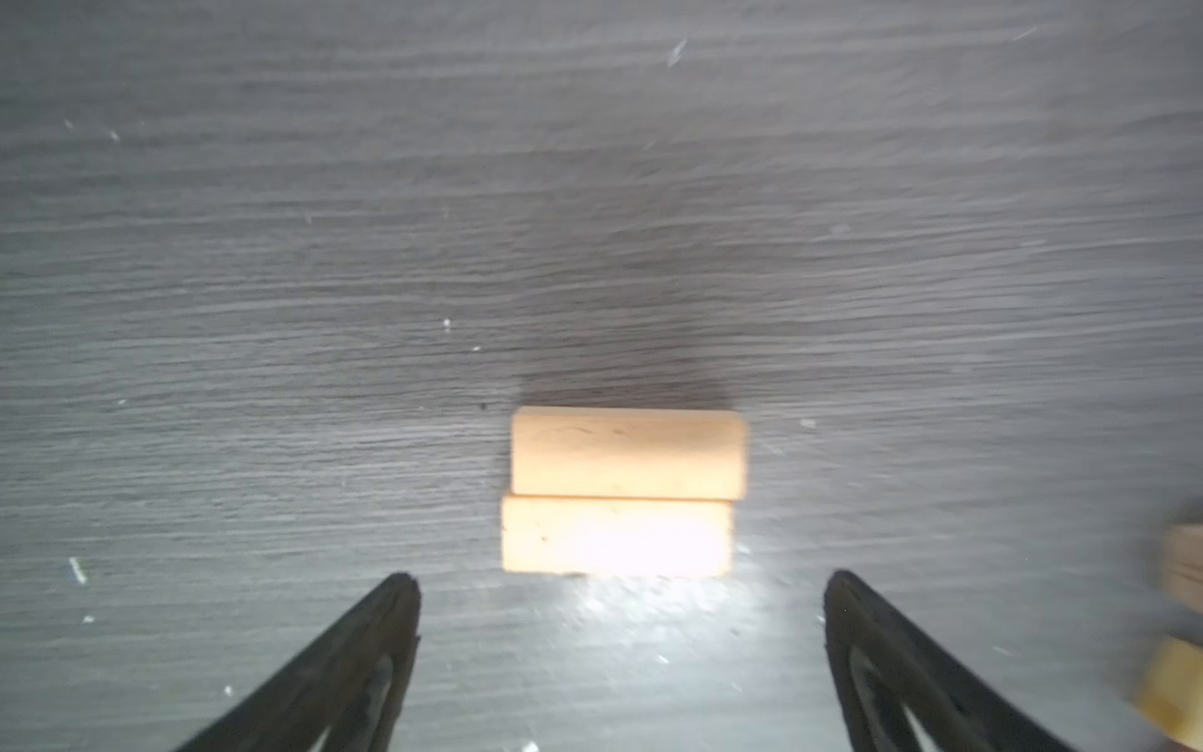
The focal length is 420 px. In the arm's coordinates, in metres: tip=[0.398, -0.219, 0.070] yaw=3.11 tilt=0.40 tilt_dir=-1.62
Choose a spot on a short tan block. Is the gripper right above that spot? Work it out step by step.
Short tan block: at (561, 536)
Spot straight below the gripper: (608, 523)
Error right in the image ≈ -0.015 m
Error up in the image ≈ -0.004 m
Image right, in the arm's axes = (cos(yaw), sin(yaw)) = (cos(3.11), sin(3.11)) = (-1.000, 0.032)
Image up, in the arm's axes = (-sin(yaw), cos(yaw)) = (-0.032, -1.000)
Move = error right × image right + error up × image up = -0.015 × (-1.000, 0.032) + (-0.004) × (-0.032, -1.000) = (0.015, 0.004) m
New position = tip + move = (0.398, -0.219) + (0.015, 0.004) = (0.413, -0.215) m
Distance to move = √(0.015² + 0.004²) = 0.016 m
Lined up (within 0.02 m)? 0.016 < 0.02, so yes
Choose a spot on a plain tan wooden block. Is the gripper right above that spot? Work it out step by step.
Plain tan wooden block: at (611, 452)
Spot straight below the gripper: (608, 523)
Error right in the image ≈ 0.001 m
Error up in the image ≈ 0.021 m
Image right, in the arm's axes = (cos(yaw), sin(yaw)) = (cos(3.11), sin(3.11)) = (-1.000, 0.032)
Image up, in the arm's axes = (-sin(yaw), cos(yaw)) = (-0.032, -1.000)
Move = error right × image right + error up × image up = 0.001 × (-1.000, 0.032) + 0.021 × (-0.032, -1.000) = (-0.002, -0.021) m
New position = tip + move = (0.398, -0.219) + (-0.002, -0.021) = (0.396, -0.240) m
Distance to move = √((-0.002)² + (-0.021)²) = 0.021 m
Lined up (within 0.02 m)? 0.021 ≥ 0.02, so no
